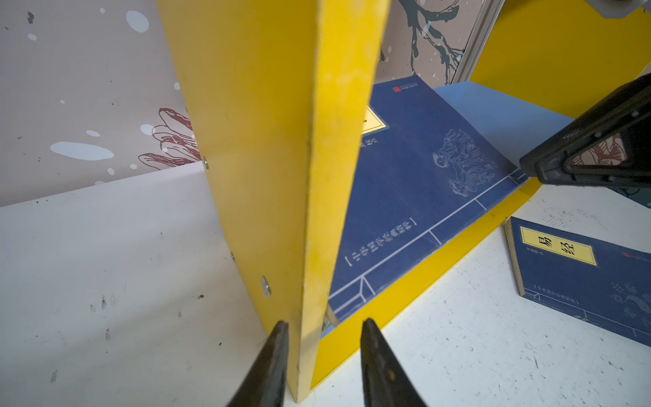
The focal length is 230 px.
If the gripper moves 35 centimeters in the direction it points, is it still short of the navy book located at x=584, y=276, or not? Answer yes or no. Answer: No
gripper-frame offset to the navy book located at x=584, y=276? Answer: Shift 35.7 centimeters to the right, 14.1 centimeters down and 16.8 centimeters forward.
